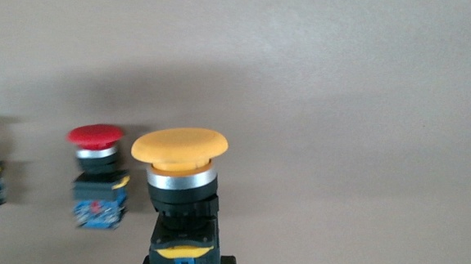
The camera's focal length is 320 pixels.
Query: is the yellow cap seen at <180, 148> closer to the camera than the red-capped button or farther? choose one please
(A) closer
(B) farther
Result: (A) closer
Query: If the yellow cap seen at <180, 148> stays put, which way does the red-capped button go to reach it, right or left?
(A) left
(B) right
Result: (B) right
